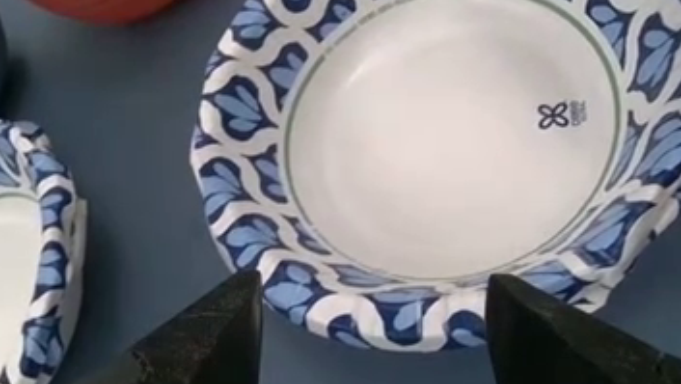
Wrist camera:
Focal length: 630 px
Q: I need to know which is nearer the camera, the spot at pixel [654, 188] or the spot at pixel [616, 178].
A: Checking the spot at pixel [654, 188] against the spot at pixel [616, 178], the one with less depth is the spot at pixel [654, 188].
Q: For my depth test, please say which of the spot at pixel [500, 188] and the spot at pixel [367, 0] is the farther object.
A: In this photo, of the spot at pixel [500, 188] and the spot at pixel [367, 0], the more distant one is the spot at pixel [367, 0].
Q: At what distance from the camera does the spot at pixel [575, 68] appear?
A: The camera depth at the spot at pixel [575, 68] is 241 millimeters.
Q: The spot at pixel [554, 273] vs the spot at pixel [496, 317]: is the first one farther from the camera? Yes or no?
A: Yes
